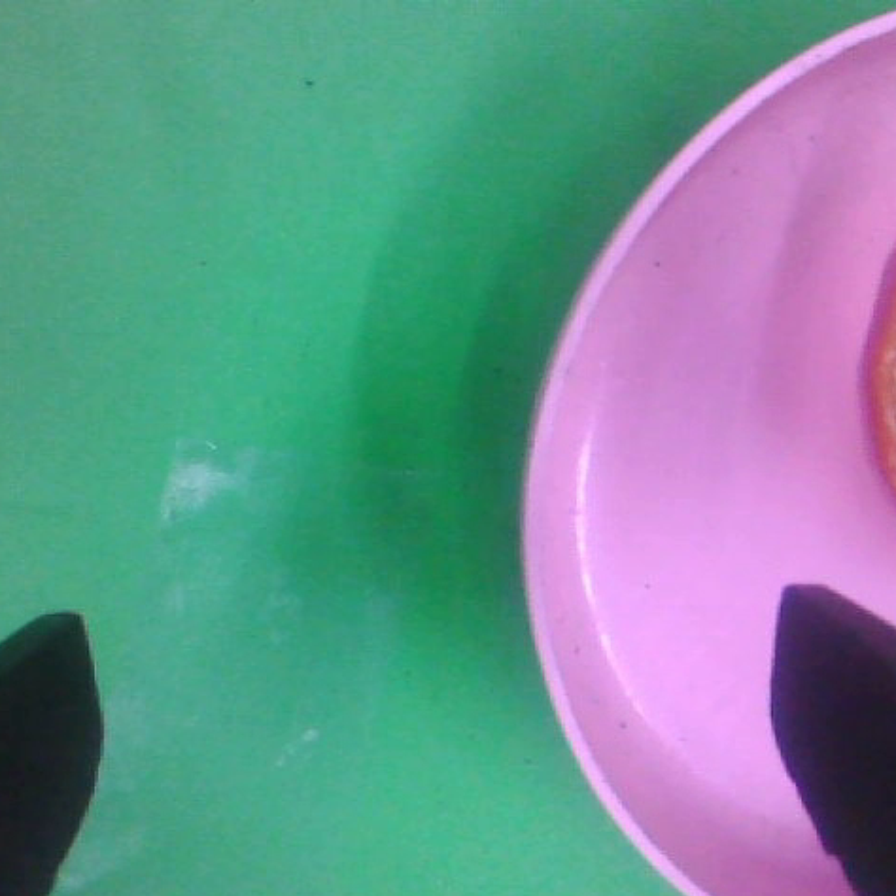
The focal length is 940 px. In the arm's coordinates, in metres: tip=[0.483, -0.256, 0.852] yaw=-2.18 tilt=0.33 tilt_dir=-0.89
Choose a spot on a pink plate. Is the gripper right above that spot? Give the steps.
Pink plate: at (702, 492)
Where the gripper would land: (371, 544)
Error right in the image ≈ 0.075 m
Error up in the image ≈ 0.011 m
Image right, in the arm's axes = (cos(yaw), sin(yaw)) = (cos(-2.18), sin(-2.18)) = (-0.572, -0.820)
Image up, in the arm's axes = (-sin(yaw), cos(yaw)) = (0.820, -0.572)
Move = error right × image right + error up × image up = 0.075 × (-0.572, -0.820) + 0.011 × (0.820, -0.572) = (-0.034, -0.068) m
Target = tip + move = (0.483, -0.256) + (-0.034, -0.068) = (0.449, -0.324) m
Distance to move = √((-0.034)² + (-0.068)²) = 0.076 m
Lined up (within 0.02 m)? 0.076 ≥ 0.02, so no
